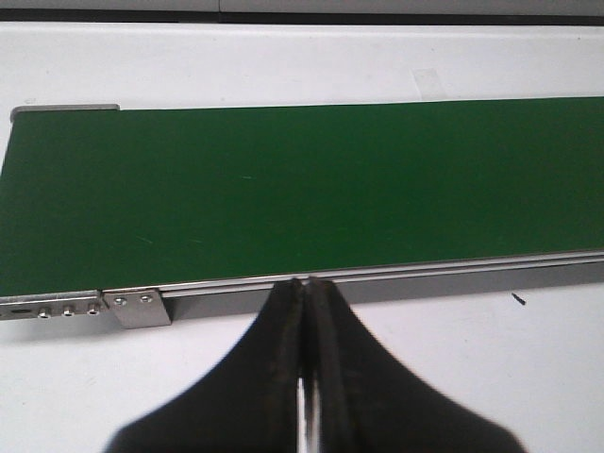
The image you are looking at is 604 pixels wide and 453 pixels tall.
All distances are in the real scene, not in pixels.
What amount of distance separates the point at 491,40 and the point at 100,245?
498 mm

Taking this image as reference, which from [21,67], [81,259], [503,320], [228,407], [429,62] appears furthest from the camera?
[429,62]

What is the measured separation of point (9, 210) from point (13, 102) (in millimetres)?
186

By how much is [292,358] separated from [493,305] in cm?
34.5

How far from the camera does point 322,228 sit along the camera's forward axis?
12.85 inches

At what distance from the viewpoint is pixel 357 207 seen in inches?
13.32

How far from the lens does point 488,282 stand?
1.296ft

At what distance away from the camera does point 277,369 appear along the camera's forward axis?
77mm

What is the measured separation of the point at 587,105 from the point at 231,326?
364 millimetres

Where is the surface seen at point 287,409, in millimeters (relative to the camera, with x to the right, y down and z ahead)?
(-2, 30, 68)

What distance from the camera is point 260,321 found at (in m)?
0.097

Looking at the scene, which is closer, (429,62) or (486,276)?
(486,276)

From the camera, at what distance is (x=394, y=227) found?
0.332 m

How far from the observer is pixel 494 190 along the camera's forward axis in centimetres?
35.8

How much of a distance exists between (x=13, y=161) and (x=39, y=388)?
158mm

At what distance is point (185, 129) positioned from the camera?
36.1 centimetres

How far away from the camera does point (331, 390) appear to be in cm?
7.2

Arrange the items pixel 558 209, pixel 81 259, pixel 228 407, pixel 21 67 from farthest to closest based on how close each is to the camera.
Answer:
pixel 21 67 → pixel 558 209 → pixel 81 259 → pixel 228 407

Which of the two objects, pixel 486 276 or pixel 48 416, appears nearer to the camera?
pixel 48 416

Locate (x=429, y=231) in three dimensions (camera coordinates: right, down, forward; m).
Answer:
(0.091, 0.019, 0.333)

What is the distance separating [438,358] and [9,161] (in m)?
0.346

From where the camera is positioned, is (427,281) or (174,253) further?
(427,281)

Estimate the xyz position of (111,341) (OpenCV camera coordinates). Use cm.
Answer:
(-13.9, 9.9, 34.0)
